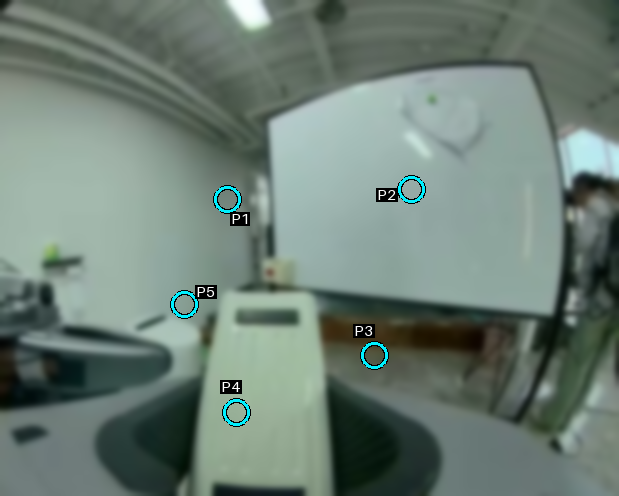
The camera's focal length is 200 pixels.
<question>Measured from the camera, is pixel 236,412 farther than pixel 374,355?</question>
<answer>no</answer>
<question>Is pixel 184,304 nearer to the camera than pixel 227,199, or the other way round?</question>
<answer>pixel 184,304</answer>
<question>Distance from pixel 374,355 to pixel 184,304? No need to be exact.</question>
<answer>~7 feet</answer>
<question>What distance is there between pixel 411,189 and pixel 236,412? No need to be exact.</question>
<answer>~3 feet</answer>
